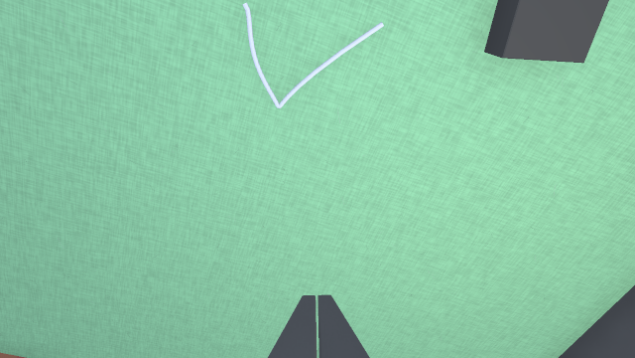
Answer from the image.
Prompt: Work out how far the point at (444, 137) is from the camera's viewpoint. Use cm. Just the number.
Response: 36.2

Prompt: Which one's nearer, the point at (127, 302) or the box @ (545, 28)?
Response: box @ (545, 28)

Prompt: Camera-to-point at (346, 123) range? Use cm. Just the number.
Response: 35.5

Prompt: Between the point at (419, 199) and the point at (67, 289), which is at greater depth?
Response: point at (67, 289)

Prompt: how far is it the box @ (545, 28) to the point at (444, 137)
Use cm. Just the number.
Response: 12.4

